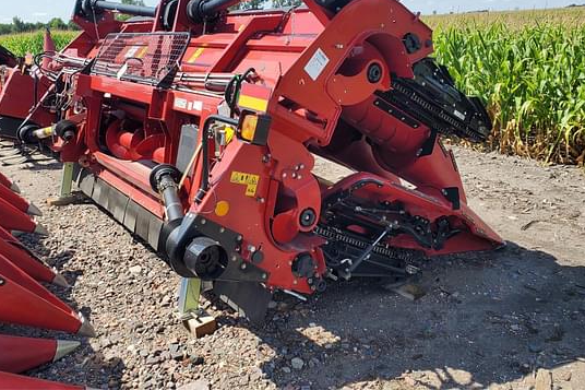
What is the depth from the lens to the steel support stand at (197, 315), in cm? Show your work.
Opposite edges: (182, 278), (204, 336)
Actual span parallel to the image plane ≈ 37.8 cm
Apparent span = √((204 - 182)² + (336 - 278)²) = 62 px
Focal length ≈ 550 px
Distance = focal length × actual span / apparent span = 550 × 37.8 / 62 = 335.3 cm
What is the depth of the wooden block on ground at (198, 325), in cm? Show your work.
Opposite edges: (184, 325), (217, 325)
Actual span parallel to the image plane ≈ 19.4 cm
Apparent span = 217 - 184 = 33 px
Distance = focal length × actual span / apparent span = 550 × 19.4 / 33 = 323.3 cm
